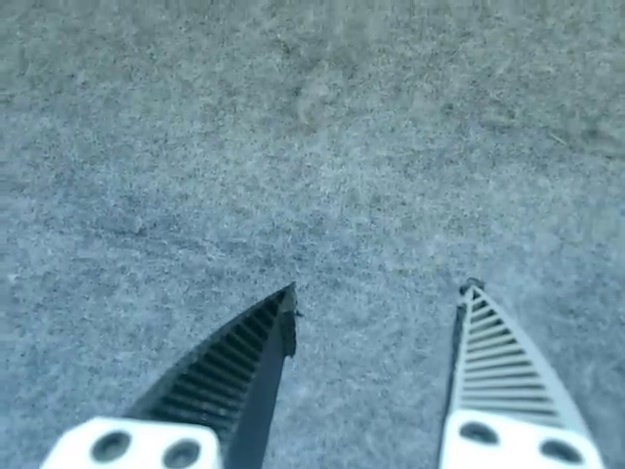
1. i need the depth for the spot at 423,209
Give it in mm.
~196 mm.
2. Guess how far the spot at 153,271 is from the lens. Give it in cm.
~19.4 cm.
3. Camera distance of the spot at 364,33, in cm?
~22.9 cm.
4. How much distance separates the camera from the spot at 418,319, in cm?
~18.1 cm.
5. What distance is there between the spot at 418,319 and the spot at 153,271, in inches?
~4.6 in.
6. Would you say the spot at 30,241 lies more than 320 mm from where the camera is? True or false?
False.
